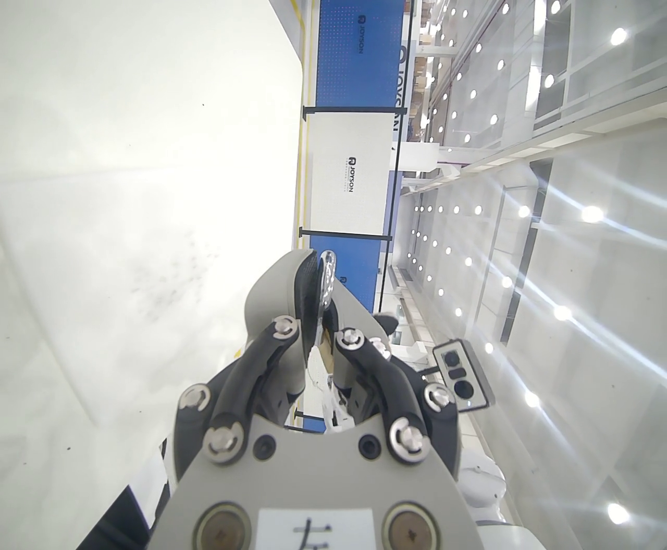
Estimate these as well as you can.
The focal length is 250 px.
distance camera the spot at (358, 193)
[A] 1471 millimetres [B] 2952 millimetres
[B] 2952 millimetres
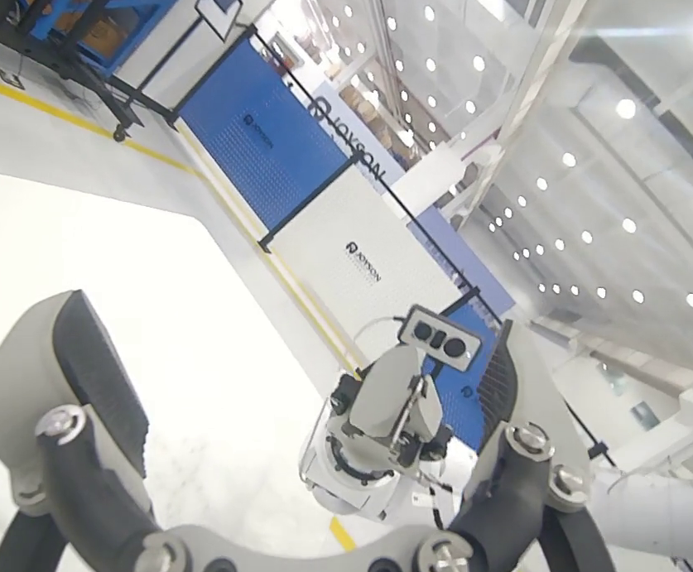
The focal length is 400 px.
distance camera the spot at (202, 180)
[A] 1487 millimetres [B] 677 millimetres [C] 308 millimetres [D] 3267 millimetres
[D] 3267 millimetres
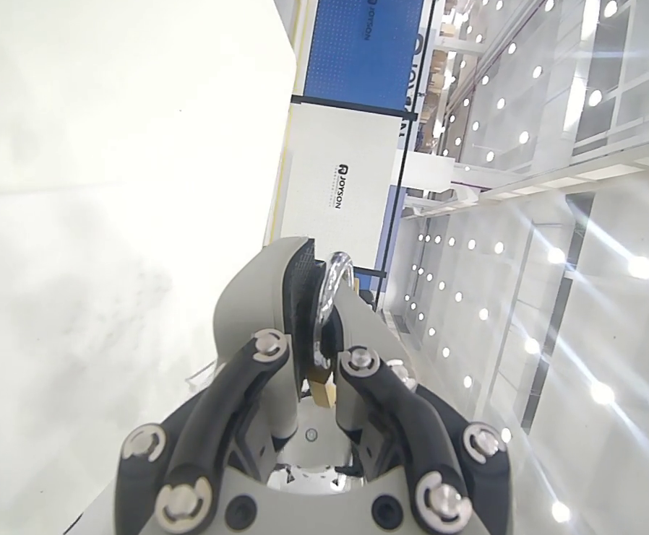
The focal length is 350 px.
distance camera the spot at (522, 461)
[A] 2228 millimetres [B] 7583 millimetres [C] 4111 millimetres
[B] 7583 millimetres
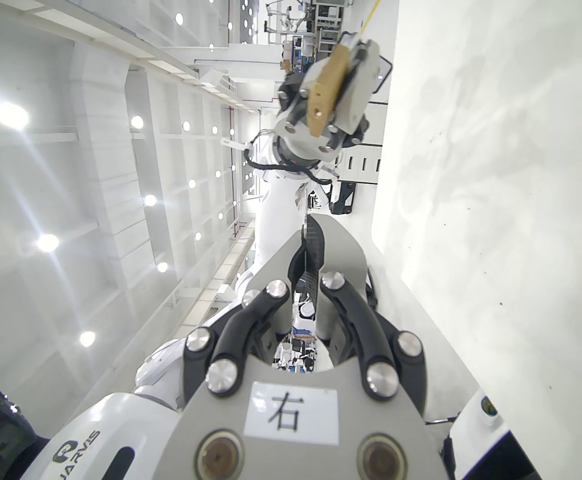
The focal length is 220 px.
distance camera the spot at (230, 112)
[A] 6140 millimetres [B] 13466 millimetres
[A] 6140 millimetres
